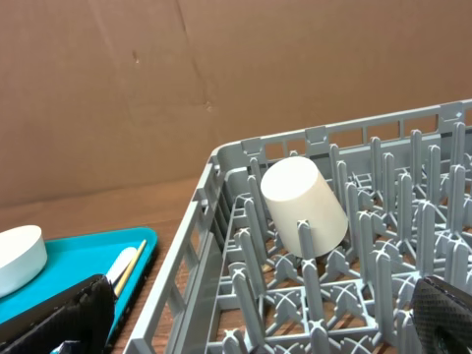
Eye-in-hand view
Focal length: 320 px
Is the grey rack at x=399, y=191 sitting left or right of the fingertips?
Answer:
right
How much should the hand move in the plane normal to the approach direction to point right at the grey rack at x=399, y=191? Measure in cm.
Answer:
right 13.9 cm / down 7.8 cm
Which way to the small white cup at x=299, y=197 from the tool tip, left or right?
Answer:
right
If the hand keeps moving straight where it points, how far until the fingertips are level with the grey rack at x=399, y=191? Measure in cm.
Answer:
21.8 cm
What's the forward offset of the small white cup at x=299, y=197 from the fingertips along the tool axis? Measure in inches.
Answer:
7.1 in
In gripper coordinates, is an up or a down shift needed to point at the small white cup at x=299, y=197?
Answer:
down
